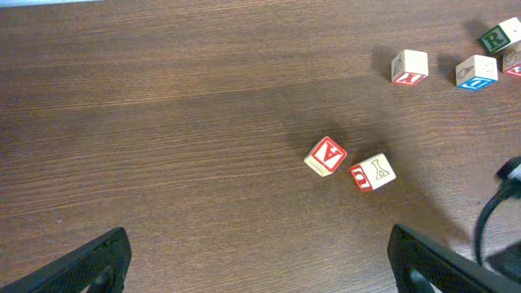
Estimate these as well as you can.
If the blue-marked cube at (476, 70) is to end up where the red-lettered block at (324, 158) is now, must it go right or left in the camera view?
left
If the blue-marked cube at (476, 70) were turned to face the red-lettered block at (324, 158), would it be facing to the left or right in the photo?
left
